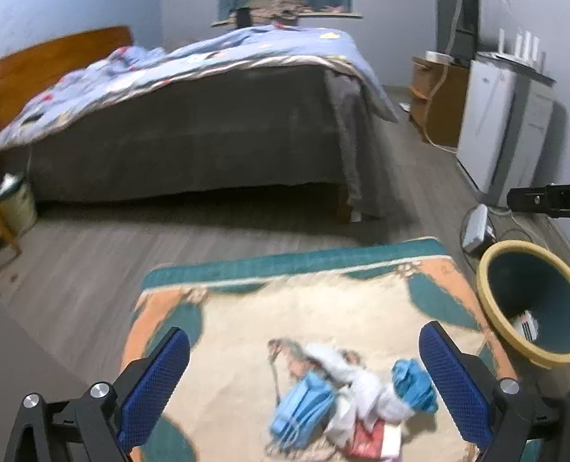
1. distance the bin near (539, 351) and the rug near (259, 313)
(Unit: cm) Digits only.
39.2
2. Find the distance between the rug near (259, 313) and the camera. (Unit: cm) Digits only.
38.0
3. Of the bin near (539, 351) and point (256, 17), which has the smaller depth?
bin near (539, 351)
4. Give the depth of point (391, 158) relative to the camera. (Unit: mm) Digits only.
1303
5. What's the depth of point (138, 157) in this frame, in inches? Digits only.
35.1
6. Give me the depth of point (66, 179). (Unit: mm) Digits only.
1019
